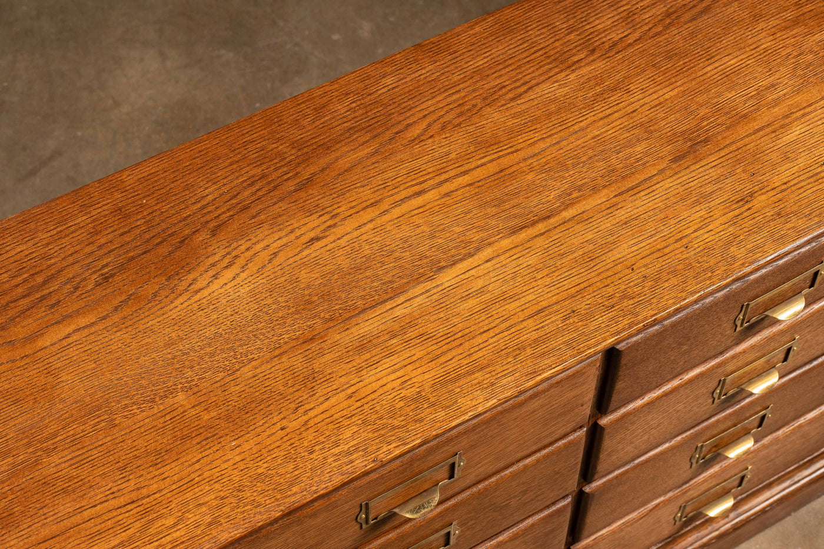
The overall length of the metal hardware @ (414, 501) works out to 8 cm.
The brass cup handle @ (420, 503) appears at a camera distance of 100 cm.
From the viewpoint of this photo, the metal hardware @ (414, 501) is 99 cm away.
